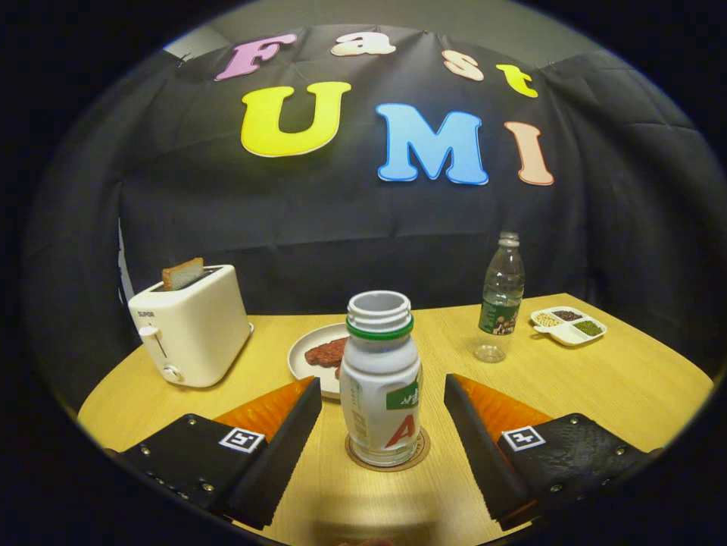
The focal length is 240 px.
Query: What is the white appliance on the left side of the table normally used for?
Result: Toasting slices of bread
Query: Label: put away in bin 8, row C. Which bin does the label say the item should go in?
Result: The label says it goes in bin 8.
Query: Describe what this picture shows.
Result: A two-fingered gripper faces a white bottle on a wooden table, with a toaster, a plate of food, a clear bottle and a divided dish around it, and colourful letters on a black curtain behind.
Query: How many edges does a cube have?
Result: Twelve edges
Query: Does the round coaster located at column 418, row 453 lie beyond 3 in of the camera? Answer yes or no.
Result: Yes
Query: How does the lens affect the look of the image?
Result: Wide fisheye view with dark, rounded edges
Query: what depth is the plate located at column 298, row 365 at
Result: Roughly 13.8 in
